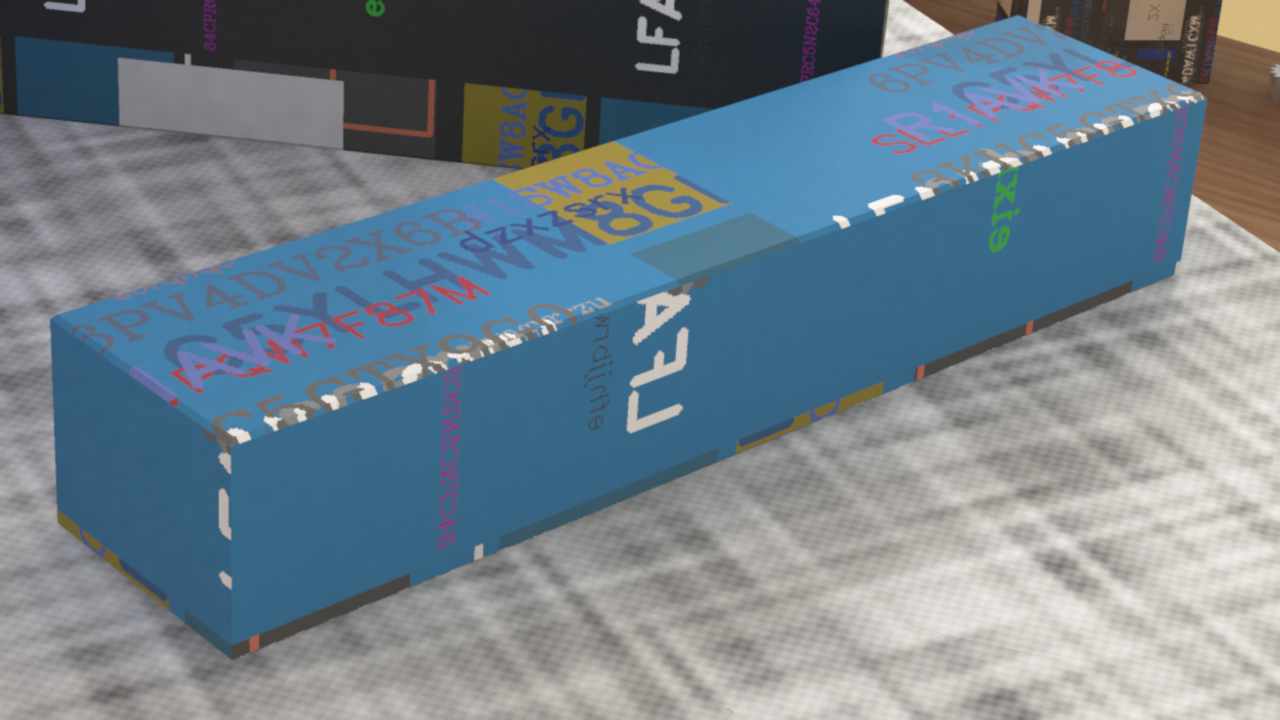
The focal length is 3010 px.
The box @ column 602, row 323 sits 444 millimeters from the camera.
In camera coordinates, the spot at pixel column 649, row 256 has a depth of 459 millimeters.
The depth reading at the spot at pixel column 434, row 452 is 430 millimeters.
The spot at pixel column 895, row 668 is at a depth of 429 millimeters.
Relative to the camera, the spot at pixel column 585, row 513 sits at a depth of 458 millimeters.
